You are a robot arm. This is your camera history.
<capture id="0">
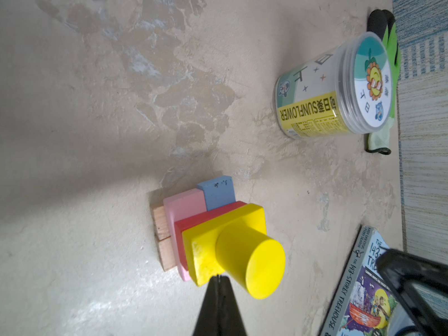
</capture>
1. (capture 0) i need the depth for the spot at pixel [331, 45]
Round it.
29 centimeters
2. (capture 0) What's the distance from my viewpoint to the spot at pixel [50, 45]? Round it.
12 centimeters
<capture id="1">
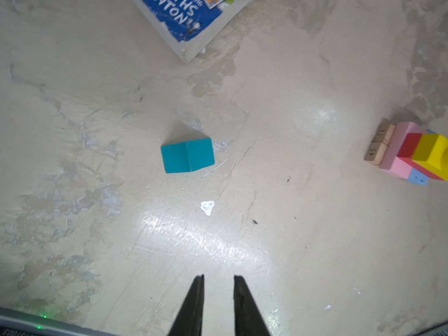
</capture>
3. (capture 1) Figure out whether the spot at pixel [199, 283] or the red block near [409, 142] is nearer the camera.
The spot at pixel [199, 283]
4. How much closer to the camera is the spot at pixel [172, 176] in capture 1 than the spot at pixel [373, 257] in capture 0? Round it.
12 centimeters
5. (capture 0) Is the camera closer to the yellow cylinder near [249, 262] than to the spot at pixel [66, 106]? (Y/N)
Y
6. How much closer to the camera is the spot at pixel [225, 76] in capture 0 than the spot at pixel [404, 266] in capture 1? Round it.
10 centimeters
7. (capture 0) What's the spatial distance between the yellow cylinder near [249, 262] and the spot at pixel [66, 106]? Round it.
15 centimeters
